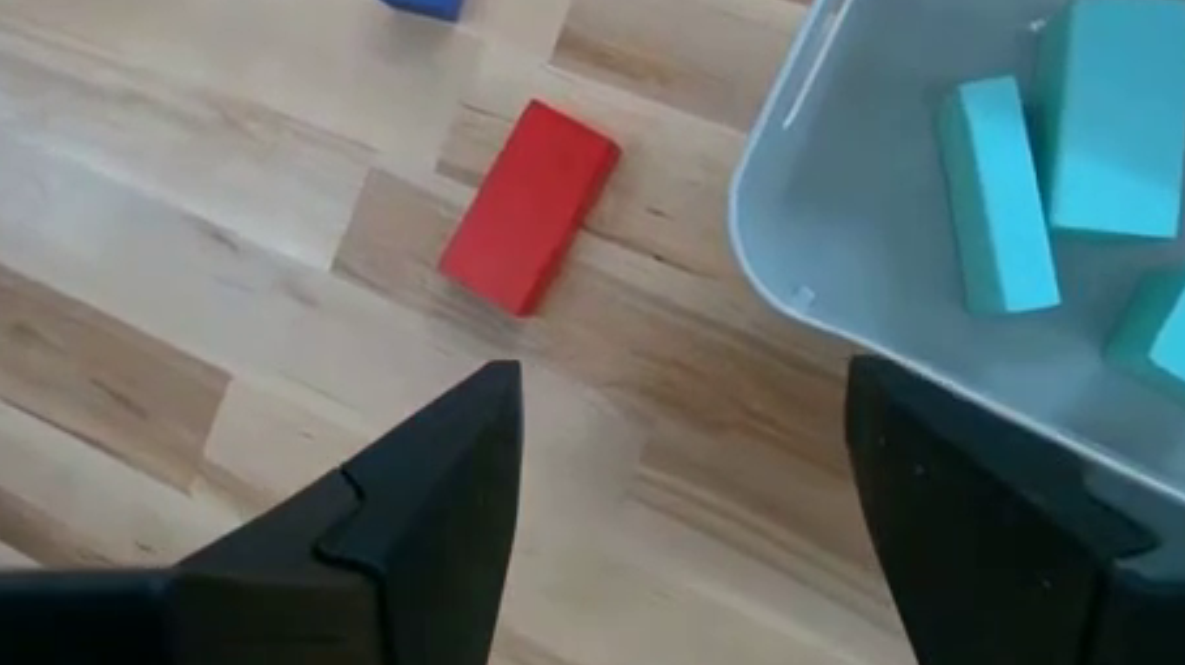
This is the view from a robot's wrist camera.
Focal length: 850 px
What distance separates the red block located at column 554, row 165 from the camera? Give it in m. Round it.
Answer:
0.26 metres
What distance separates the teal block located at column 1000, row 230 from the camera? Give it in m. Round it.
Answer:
0.21 metres
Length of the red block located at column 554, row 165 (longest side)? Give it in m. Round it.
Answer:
0.06 metres
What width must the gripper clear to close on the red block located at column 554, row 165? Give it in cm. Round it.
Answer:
3 centimetres
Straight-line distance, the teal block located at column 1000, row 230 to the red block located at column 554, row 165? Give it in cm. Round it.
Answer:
13 centimetres
